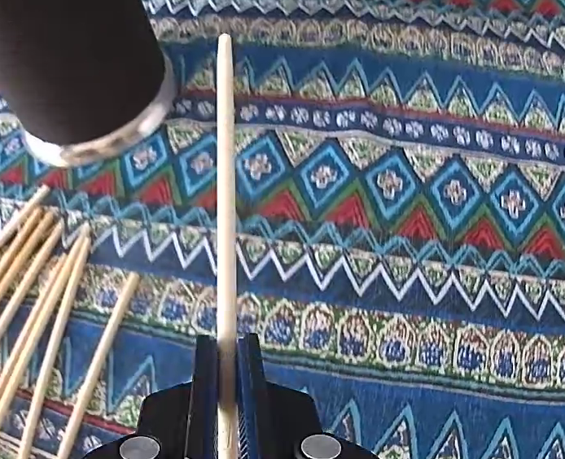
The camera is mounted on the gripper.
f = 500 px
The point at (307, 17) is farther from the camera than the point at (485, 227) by 3.6 inches.
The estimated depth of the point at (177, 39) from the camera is 13.8 inches.
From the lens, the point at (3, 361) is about 9.3 inches away.
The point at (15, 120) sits 13.0 inches from the camera.
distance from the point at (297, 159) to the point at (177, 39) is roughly 5.9 inches
